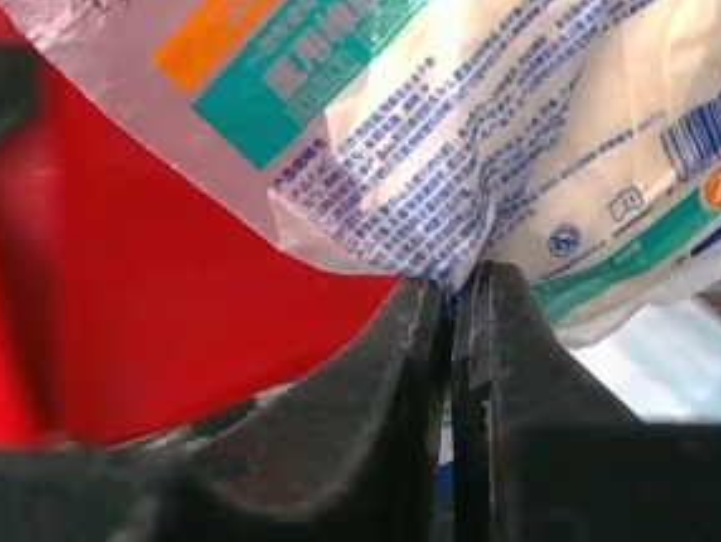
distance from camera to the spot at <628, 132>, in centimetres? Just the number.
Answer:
13.7
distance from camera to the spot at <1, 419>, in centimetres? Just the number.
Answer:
22.3
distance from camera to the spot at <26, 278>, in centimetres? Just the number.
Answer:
22.8
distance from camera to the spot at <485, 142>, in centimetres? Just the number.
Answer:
13.1
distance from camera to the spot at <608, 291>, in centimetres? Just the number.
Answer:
15.0
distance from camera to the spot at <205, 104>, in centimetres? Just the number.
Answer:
13.1
